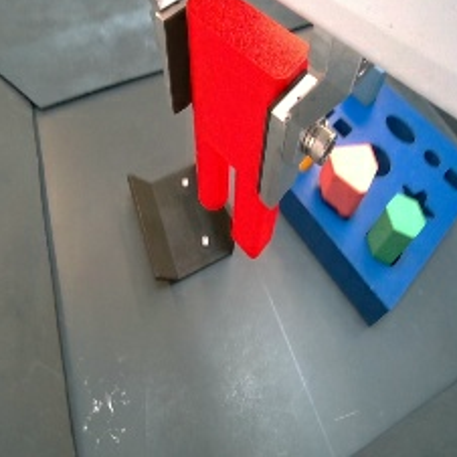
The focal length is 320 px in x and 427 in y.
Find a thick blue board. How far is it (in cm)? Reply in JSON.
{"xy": [415, 158], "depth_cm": 43.3}
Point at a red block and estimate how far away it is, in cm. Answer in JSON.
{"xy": [241, 59], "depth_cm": 11.1}
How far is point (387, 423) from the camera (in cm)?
34.4
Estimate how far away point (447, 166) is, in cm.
42.9
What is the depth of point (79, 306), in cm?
38.9
